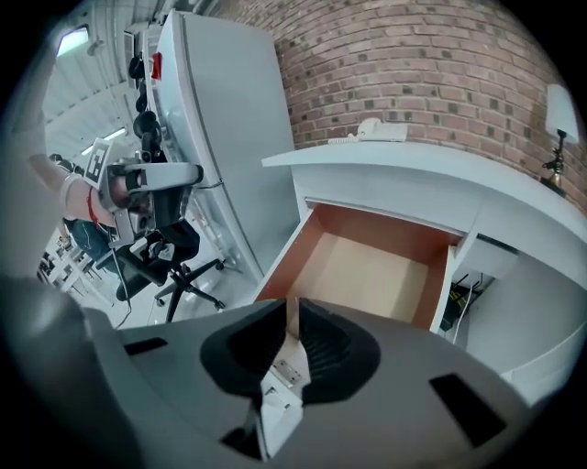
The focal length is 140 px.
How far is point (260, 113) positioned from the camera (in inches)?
20.26

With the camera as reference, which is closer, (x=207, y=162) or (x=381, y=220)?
(x=381, y=220)

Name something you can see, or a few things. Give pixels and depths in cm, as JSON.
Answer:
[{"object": "drawer", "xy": [367, 271], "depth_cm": 28.4}]

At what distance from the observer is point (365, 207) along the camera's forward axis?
0.208 metres

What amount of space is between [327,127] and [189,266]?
61.04 inches

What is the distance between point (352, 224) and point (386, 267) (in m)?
0.125

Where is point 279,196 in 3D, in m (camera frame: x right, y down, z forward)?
(-0.077, -0.201, 0.759)

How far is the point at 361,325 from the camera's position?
6.4cm

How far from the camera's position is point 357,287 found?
10.83 inches

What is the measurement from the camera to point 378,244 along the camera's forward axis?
0.922 feet

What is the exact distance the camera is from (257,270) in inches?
29.77

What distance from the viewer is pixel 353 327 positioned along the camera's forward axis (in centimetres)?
6.4

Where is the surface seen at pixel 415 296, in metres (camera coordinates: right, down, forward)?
(0.248, 0.130, 0.210)

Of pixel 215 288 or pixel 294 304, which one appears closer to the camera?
pixel 294 304

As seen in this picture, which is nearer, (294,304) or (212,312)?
(294,304)

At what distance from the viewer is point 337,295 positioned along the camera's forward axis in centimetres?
28.3

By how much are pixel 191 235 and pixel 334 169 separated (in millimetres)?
831

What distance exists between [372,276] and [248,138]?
667mm
